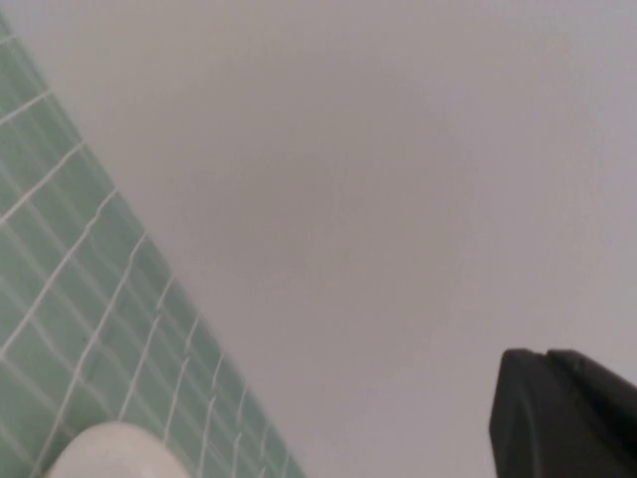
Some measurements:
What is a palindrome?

A palindrome is a word or phrase that reads the same forwards and backwards, such as "level".

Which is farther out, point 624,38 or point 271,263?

point 271,263

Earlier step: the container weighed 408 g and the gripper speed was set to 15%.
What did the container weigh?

408 g

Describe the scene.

A green surface with a grid of white lines runs along the left side, meeting a large plain pale area that fills most of the view. A rounded whitish object shows at the bottom left, and a dark object is at the lower right. The picture is tilted and rather blurry.

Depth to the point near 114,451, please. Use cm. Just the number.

42.9

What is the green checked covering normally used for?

If it is a cloth, as it appears, it would normally be used to cover and protect a table.

